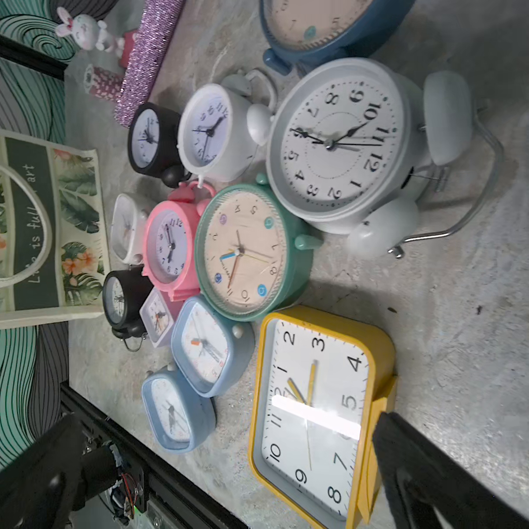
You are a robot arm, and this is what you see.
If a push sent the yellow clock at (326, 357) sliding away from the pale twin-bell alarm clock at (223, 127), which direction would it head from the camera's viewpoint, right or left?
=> right
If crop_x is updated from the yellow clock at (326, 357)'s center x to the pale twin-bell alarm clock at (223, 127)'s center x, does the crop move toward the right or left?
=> left
